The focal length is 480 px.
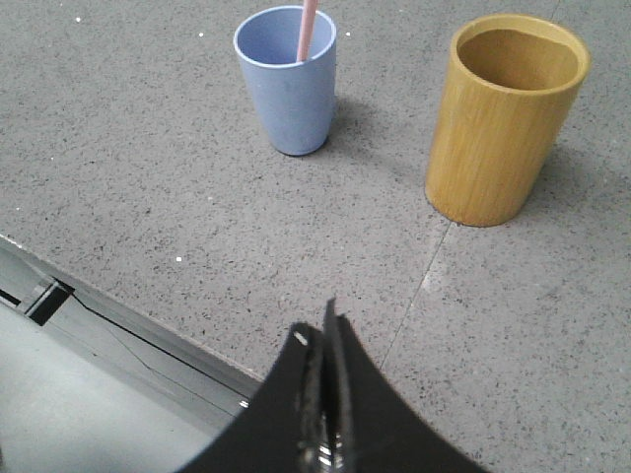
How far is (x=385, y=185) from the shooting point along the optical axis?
41.4 cm

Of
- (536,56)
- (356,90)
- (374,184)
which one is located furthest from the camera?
(356,90)

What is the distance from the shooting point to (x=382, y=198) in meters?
0.406

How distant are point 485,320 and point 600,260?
10.2 centimetres

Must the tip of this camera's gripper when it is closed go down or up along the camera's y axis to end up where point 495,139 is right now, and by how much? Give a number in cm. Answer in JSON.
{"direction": "up", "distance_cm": 8.6}

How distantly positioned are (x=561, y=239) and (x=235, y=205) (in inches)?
10.22

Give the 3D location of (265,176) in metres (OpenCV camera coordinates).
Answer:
(-0.041, -0.043, 0.429)

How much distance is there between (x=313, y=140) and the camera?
0.424 meters

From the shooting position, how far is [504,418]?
11.81 inches

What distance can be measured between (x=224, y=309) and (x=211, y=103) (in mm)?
233

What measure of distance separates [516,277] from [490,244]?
1.23 inches

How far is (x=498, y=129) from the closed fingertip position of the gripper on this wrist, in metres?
0.234

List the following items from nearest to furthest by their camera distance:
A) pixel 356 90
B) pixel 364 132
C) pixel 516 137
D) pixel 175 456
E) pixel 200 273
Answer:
1. pixel 516 137
2. pixel 200 273
3. pixel 364 132
4. pixel 356 90
5. pixel 175 456

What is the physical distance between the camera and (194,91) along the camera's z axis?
507 mm

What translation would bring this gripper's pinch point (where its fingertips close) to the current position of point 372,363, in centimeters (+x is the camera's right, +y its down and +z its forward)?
(0.8, -0.6, -2.4)

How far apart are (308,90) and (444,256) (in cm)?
16.3

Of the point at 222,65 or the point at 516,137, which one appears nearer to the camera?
the point at 516,137

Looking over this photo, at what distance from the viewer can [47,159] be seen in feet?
1.517

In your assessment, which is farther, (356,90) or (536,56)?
(356,90)

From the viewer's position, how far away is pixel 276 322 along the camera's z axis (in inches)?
13.70

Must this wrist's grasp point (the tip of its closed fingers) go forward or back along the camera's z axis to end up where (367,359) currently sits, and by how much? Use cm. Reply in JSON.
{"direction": "back", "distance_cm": 2.3}

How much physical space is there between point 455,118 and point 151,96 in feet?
1.074

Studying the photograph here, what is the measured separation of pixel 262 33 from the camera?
39.5 centimetres

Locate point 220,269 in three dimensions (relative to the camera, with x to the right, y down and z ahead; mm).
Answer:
(-72, 35, 377)

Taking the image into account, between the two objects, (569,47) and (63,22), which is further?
(63,22)

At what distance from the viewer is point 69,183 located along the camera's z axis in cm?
44.2

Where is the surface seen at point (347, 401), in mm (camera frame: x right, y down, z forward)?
(6, 28, 79)
